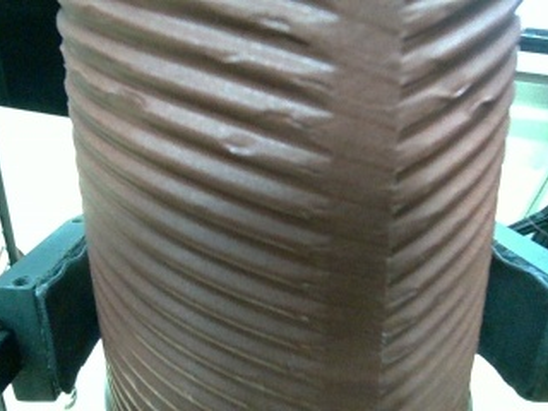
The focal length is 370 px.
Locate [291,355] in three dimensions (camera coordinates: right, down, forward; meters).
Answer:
(0.002, 0.021, 0.053)

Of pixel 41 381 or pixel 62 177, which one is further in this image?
pixel 62 177

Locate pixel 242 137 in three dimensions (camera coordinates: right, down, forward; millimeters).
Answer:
(-4, -8, 45)

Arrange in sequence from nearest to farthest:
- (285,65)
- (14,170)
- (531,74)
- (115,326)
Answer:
(285,65) < (115,326) < (14,170) < (531,74)

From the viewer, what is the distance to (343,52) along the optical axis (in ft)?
0.135

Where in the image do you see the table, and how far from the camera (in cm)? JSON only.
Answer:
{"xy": [31, 168], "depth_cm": 37.8}

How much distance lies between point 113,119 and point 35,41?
167.0 cm

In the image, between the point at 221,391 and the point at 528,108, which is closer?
the point at 221,391

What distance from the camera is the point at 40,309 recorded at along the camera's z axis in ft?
0.195

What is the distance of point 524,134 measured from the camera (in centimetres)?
156.8

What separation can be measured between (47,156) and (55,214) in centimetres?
13.1

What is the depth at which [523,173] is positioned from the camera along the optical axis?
5.388 ft

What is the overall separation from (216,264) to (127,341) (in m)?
0.025

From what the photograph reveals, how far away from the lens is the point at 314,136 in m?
0.044

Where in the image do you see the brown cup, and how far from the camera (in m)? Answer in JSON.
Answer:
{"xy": [285, 206], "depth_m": 0.046}

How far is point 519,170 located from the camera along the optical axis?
1.641 metres

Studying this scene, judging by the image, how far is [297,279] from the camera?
49 millimetres

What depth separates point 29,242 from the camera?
0.278m
